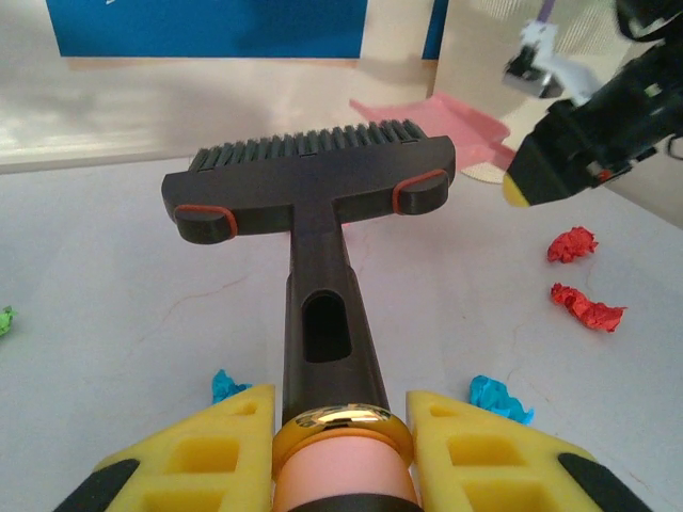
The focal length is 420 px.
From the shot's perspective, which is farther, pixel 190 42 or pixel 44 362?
pixel 190 42

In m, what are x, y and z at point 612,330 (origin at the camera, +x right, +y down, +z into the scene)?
(0.265, 0.073, 0.408)

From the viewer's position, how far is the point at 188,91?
0.588 m

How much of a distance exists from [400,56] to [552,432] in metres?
0.612

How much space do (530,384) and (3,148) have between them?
2.175ft

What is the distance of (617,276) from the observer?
19.66 inches

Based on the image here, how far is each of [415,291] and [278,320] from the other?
0.146 m

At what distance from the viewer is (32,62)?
492 millimetres

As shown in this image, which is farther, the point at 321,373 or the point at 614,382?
the point at 614,382

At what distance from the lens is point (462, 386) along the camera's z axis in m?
0.347

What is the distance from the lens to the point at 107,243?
435mm

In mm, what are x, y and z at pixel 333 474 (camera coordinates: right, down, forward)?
(-1, 37, 70)

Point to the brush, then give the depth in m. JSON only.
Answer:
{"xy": [311, 192], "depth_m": 0.178}

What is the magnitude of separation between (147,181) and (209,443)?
536 millimetres

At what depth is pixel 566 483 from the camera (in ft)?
0.197

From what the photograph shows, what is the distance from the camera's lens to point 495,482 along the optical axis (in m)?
0.059

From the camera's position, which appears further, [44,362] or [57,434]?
[44,362]

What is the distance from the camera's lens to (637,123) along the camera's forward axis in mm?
275
